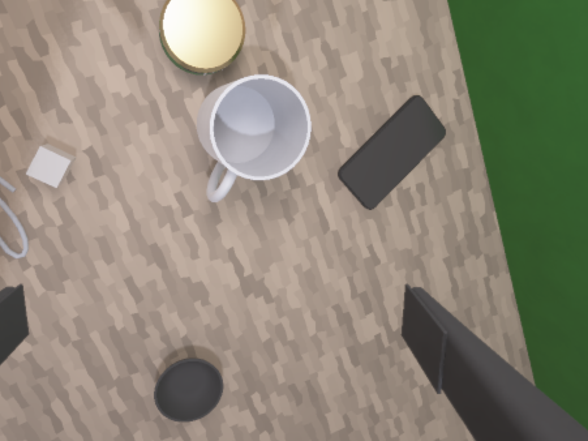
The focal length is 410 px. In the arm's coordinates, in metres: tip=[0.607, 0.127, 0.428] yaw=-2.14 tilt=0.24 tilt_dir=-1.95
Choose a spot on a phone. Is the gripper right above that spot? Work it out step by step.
Phone: pixel (391, 152)
Where the gripper would land: (166, 157)
Gap right in the image ≈ 0.268 m
Gap up in the image ≈ 0.001 m
Image right, in the arm's axes = (cos(yaw), sin(yaw)) = (cos(-2.14), sin(-2.14)) = (-0.539, -0.842)
Image up, in the arm's axes = (-sin(yaw), cos(yaw)) = (0.842, -0.539)
Move = gap right × image right + gap up × image up = 0.268 × (-0.539, -0.842) + 0.001 × (0.842, -0.539) = (-0.144, -0.226) m
Goal = tip + move = (0.607, 0.127) + (-0.144, -0.226) = (0.463, -0.099) m
Length of the move = √((-0.144)² + (-0.226)²) = 0.268 m
Lined up (within 0.02 m)? 0.268 ≥ 0.02, so no
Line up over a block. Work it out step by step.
Block: pixel (51, 165)
Where the gripper would land: (166, 157)
Gap right in the image ≈ -0.109 m
Gap up in the image ≈ -0.001 m
Image right, in the arm's axes = (cos(yaw), sin(yaw)) = (cos(-2.14), sin(-2.14)) = (-0.539, -0.842)
Image up, in the arm's axes = (-sin(yaw), cos(yaw)) = (0.842, -0.539)
Move = gap right × image right + gap up × image up = -0.109 × (-0.539, -0.842) + (-0.001) × (0.842, -0.539) = (0.058, 0.092) m
Goal = tip + move = (0.607, 0.127) + (0.058, 0.092) = (0.665, 0.219) m
Length of the move = √(0.058² + 0.092²) = 0.109 m
Lined up already (within 0.02 m)? 0.109 ≥ 0.02, so no
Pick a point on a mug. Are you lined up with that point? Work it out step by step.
Mug: pixel (252, 131)
Where the gripper would land: (166, 157)
Gap right in the image ≈ 0.095 m
Gap up in the image ≈ 0.028 m
Image right, in the arm's axes = (cos(yaw), sin(yaw)) = (cos(-2.14), sin(-2.14)) = (-0.539, -0.842)
Image up, in the arm's axes = (-sin(yaw), cos(yaw)) = (0.842, -0.539)
Move = gap right × image right + gap up × image up = 0.095 × (-0.539, -0.842) + 0.028 × (0.842, -0.539) = (-0.028, -0.095) m
Goal = tip + move = (0.607, 0.127) + (-0.028, -0.095) = (0.579, 0.032) m
Length of the move = √((-0.028)² + (-0.095)²) = 0.099 m
Lined up (within 0.02 m)? 0.099 ≥ 0.02, so no
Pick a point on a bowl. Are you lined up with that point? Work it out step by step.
Bowl: pixel (188, 390)
Where the gripper would land: (166, 157)
Gap right in the image ≈ 0.017 m
Gap up in the image ≈ -0.279 m
Image right, in the arm's axes = (cos(yaw), sin(yaw)) = (cos(-2.14), sin(-2.14)) = (-0.539, -0.842)
Image up, in the arm's axes = (-sin(yaw), cos(yaw)) = (0.842, -0.539)
Move = gap right × image right + gap up × image up = 0.017 × (-0.539, -0.842) + (-0.279) × (0.842, -0.539) = (-0.244, 0.136) m
Goal = tip + move = (0.607, 0.127) + (-0.244, 0.136) = (0.363, 0.263) m
Length of the move = √((-0.244)² + 0.136²) = 0.279 m
Lined up (within 0.02 m)? 0.279 ≥ 0.02, so no
